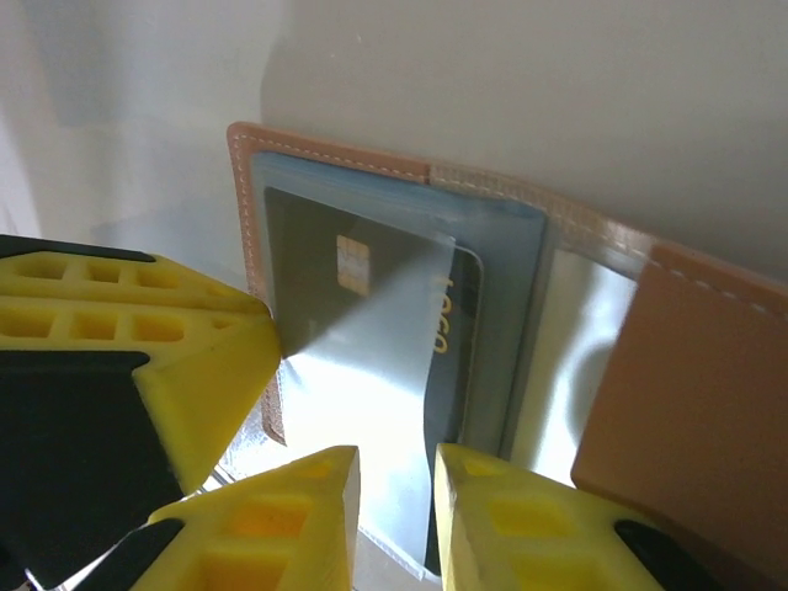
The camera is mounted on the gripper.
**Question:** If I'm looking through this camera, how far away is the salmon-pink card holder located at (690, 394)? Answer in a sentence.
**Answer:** The salmon-pink card holder located at (690, 394) has a depth from the camera of 2.5 inches.

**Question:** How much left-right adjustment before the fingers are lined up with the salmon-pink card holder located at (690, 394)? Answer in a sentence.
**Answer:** I need to move sideways to line up with the salmon-pink card holder located at (690, 394), and the move is 1.5 inches to the right.

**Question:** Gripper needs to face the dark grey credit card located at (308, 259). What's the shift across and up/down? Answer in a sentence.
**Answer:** The sideways and vertical offset from the gripper's axis to the dark grey credit card located at (308, 259) is 0.8 inches to the left and 1.2 inches up.

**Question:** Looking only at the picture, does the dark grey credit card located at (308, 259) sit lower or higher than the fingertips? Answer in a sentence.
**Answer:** The dark grey credit card located at (308, 259) is higher in the picture.

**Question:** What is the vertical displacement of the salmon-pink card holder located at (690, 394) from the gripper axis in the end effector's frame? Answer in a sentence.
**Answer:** From the hand camera's perspective, the salmon-pink card holder located at (690, 394) is offset from the gripper centerline by 1.3 inches up.

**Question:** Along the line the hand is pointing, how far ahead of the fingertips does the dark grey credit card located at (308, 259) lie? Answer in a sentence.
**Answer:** Counting only the direction the gripper points, the dark grey credit card located at (308, 259) is ahead of the jaw tips by 1.2 inches.

